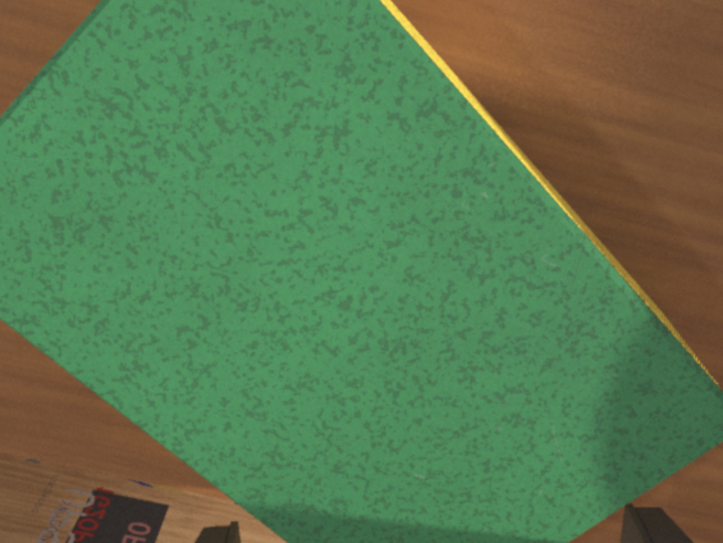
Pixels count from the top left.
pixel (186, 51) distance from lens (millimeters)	90
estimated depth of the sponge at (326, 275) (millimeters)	101
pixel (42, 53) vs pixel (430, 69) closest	pixel (430, 69)
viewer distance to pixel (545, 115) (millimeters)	127
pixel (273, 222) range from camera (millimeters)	98
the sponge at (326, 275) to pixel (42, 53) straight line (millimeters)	66
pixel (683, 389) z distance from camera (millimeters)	108
